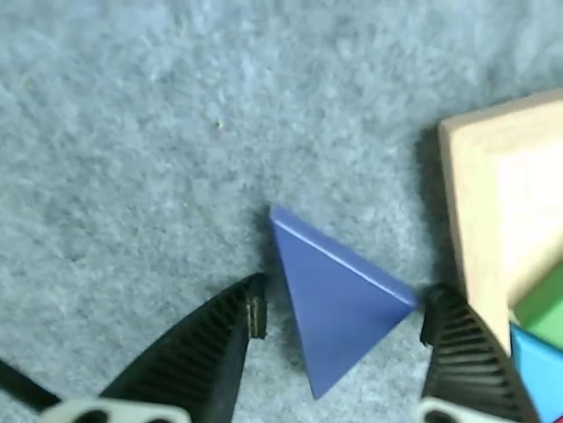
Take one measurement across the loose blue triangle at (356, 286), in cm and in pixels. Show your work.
Real size ~ 2.8 cm
Endpoints: (292, 303), (393, 277)
Size in pixels = sqrt((393 - 292)**2 + (303 - 277)**2) = 104 px
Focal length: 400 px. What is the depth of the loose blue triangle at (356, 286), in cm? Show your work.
Depth = focal length * real size / size in pixels = 400 * 2.8 / 104 = 10.8 cm
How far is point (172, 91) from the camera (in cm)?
9.3
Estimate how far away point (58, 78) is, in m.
0.092
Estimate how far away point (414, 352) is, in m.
0.125
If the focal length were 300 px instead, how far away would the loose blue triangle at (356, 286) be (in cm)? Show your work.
Depth = focal length * real size / size in pixels = 300 * 2.8 / 104 = 8.1 cm
